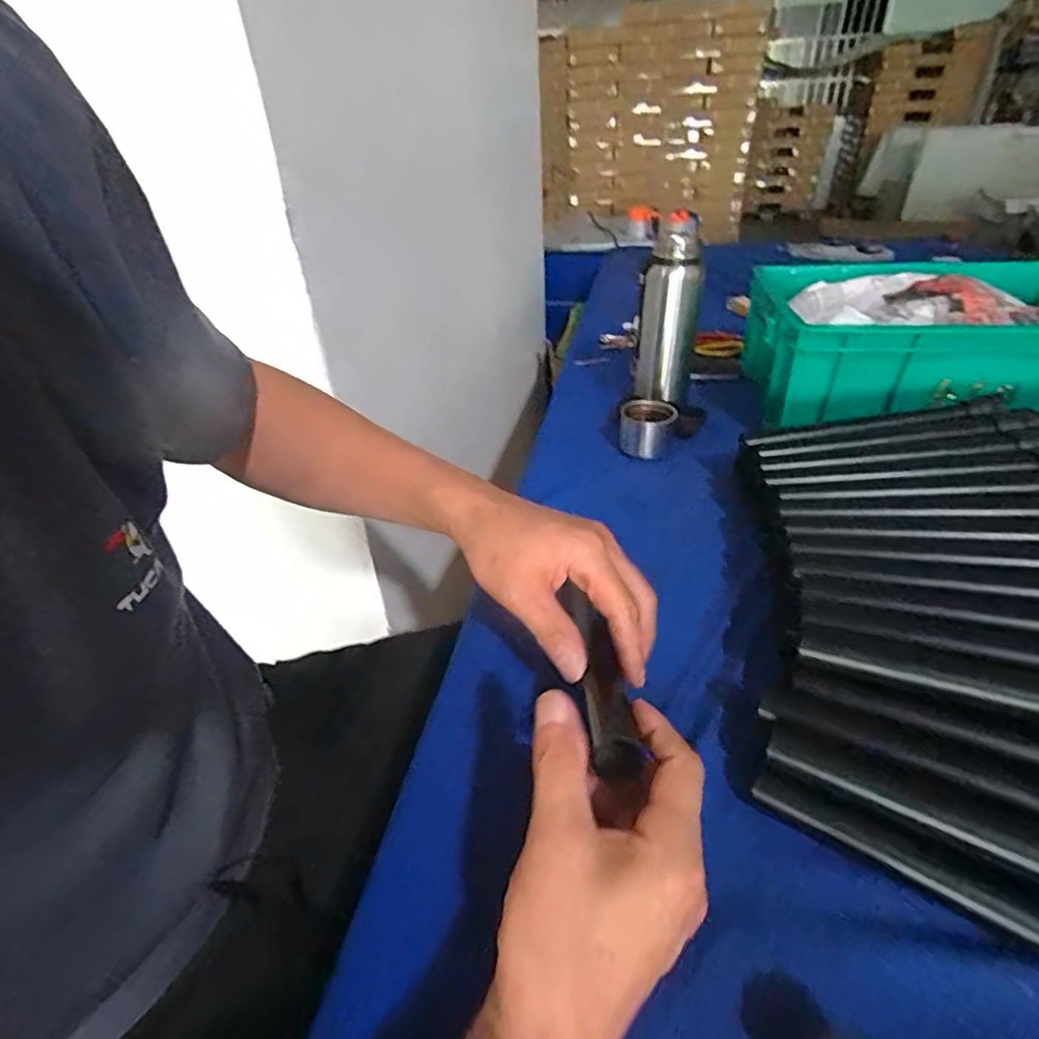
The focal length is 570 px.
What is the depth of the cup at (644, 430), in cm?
67.5
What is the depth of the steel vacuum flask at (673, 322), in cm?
72.6
